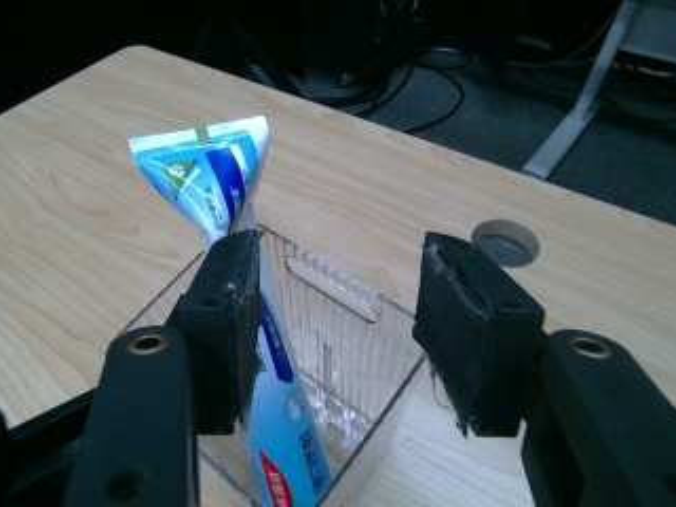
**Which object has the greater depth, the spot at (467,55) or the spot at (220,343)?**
the spot at (467,55)

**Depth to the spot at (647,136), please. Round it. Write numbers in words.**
fifty-nine inches

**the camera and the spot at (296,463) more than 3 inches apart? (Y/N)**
Y

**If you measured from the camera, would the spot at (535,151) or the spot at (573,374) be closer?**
the spot at (573,374)

